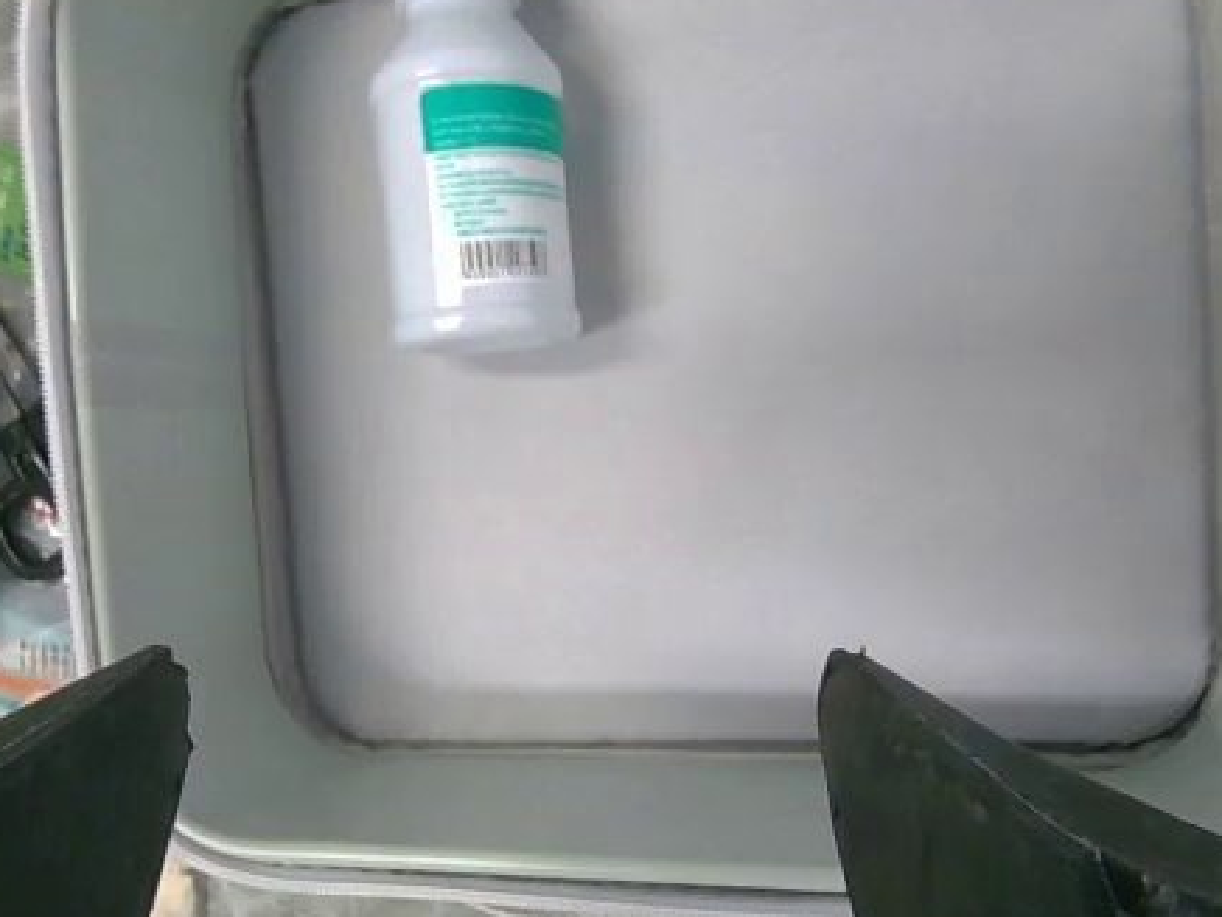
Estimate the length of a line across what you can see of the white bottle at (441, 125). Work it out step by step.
True span ≈ 4.2 cm
Edge pixels: (376, 131), (557, 117)
Apparent span = √((557 − 376)² + (131 − 117)²) = 182 px
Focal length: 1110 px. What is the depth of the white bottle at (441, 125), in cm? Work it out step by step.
Depth = focal length × true span / apparent span = 1110 × 4.2 / 182 = 25.6 cm
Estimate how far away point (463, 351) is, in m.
0.267
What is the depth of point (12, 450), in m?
0.335
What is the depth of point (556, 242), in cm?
25.3
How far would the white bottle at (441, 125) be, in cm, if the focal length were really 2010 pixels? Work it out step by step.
Depth = focal length × true span / apparent span = 2010 × 4.2 / 182 = 46.4 cm
